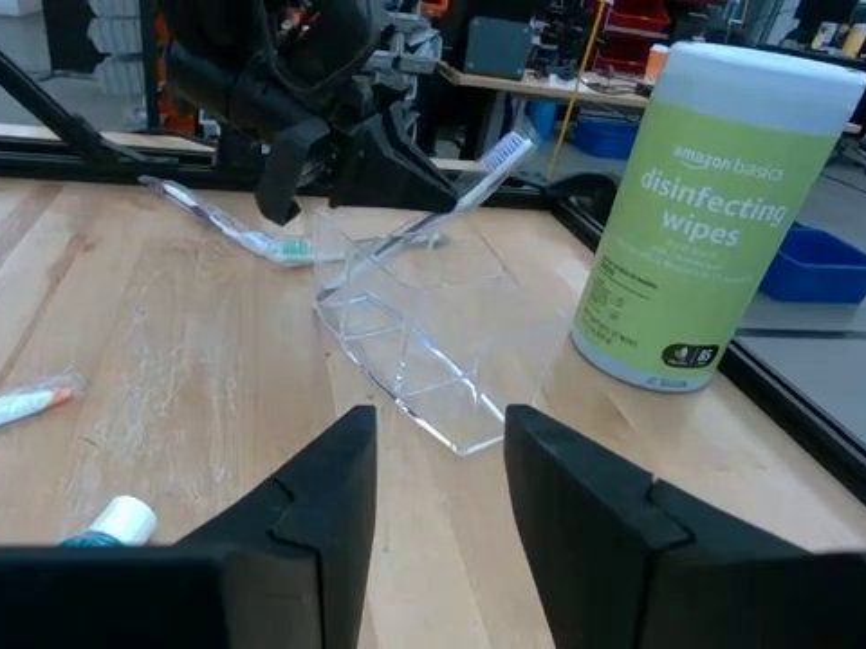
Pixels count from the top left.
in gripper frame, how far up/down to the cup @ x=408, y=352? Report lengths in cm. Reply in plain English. The up/down offset of the cup @ x=408, y=352 from the tool axis, in the tool frame, is 10.4 centimetres down.
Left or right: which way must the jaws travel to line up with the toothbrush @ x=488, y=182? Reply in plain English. To reach the toothbrush @ x=488, y=182, the hand has to go right.
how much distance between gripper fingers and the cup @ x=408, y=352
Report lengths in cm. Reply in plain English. From the end effector fingertips to the cup @ x=408, y=352 it is 29.8 centimetres.
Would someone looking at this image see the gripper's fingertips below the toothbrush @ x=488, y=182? Yes.
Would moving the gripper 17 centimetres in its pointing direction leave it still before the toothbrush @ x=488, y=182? Yes.
